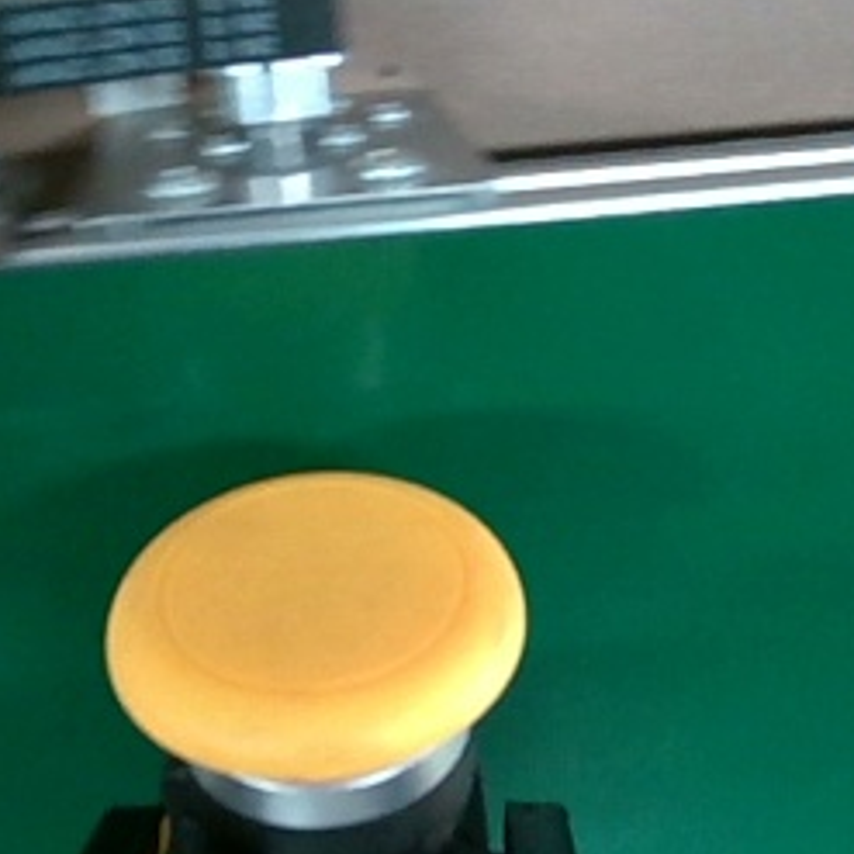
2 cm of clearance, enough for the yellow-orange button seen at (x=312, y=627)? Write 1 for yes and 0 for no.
0

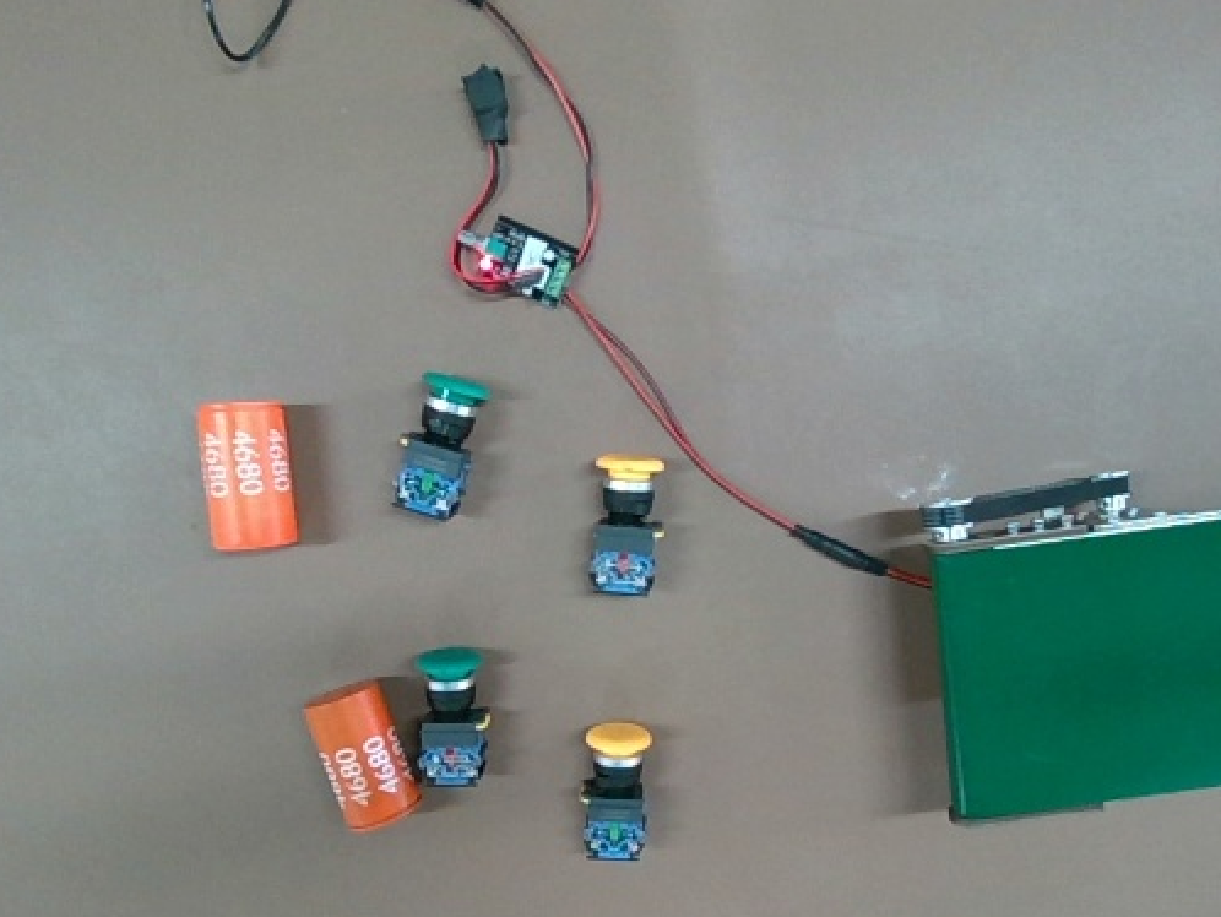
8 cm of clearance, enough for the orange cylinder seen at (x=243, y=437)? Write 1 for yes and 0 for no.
1

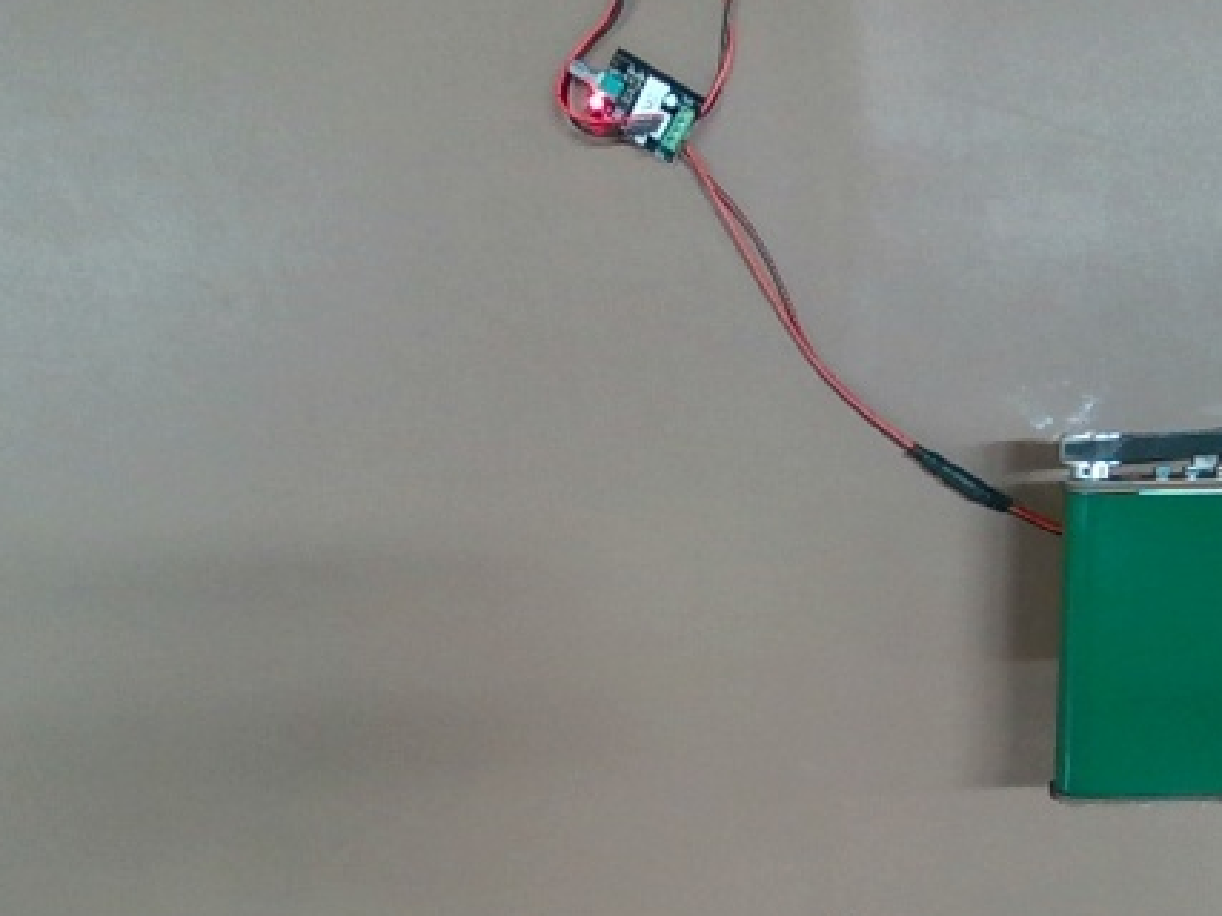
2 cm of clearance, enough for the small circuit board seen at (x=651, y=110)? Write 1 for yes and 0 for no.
0

